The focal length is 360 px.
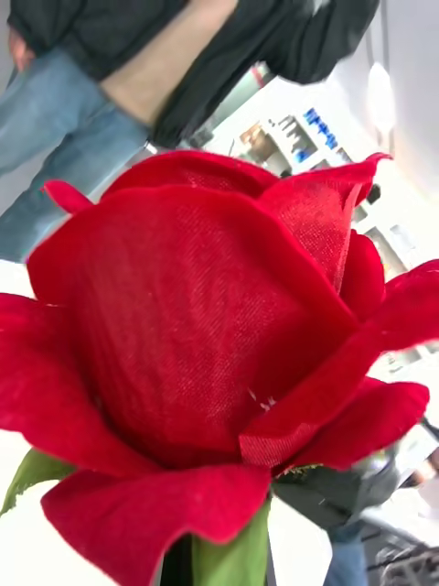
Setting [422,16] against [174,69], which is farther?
[422,16]

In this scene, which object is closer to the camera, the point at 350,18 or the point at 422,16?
the point at 350,18

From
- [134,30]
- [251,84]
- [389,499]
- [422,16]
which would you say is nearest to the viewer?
[389,499]

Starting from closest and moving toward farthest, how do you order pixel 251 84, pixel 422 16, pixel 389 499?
pixel 389 499 → pixel 422 16 → pixel 251 84

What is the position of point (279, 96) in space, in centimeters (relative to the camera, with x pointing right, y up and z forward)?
(99.3, 315.6, 571.3)

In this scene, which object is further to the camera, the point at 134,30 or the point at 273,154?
the point at 273,154

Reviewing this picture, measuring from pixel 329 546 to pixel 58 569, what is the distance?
2.694 ft

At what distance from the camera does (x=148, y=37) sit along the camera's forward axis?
72.7 centimetres

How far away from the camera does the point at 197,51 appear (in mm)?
797

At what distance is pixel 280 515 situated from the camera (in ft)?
2.621

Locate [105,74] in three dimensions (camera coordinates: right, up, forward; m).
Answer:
(-0.240, 0.471, 0.764)

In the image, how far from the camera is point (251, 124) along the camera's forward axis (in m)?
5.908

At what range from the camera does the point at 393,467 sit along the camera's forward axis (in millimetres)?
344

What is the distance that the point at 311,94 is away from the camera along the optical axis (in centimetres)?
558.2

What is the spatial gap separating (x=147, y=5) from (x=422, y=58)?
128.40 inches

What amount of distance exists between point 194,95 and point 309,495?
0.869 meters

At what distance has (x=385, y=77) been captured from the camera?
12.310ft

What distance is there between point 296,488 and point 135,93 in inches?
32.95

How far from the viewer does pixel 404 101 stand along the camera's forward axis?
12.274 feet

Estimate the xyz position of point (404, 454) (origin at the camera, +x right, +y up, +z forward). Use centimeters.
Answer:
(19.7, -17.0, 37.4)

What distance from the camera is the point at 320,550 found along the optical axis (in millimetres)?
874

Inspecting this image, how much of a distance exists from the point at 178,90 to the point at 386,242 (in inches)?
204.14

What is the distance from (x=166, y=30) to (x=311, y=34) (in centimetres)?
34.9
